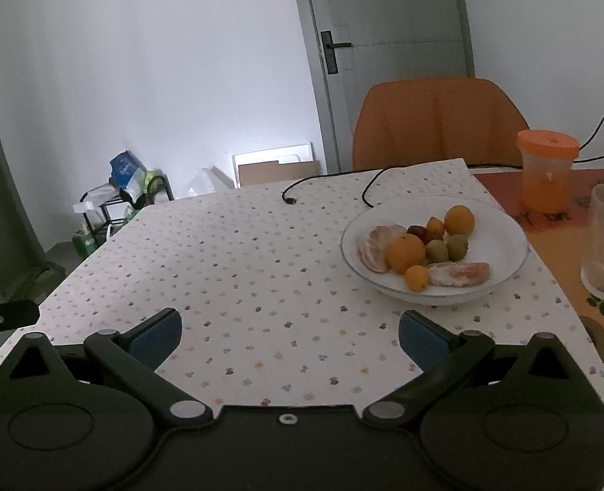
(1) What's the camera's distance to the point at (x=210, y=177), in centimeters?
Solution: about 177.1 cm
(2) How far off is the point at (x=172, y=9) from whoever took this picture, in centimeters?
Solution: about 146.9 cm
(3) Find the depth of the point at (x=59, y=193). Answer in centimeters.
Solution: about 213.0 cm
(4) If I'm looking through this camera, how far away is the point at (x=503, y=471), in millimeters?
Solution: about 37 mm
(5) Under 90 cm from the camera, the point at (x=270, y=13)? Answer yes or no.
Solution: no
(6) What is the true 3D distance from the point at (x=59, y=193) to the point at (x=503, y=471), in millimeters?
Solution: about 2863 mm
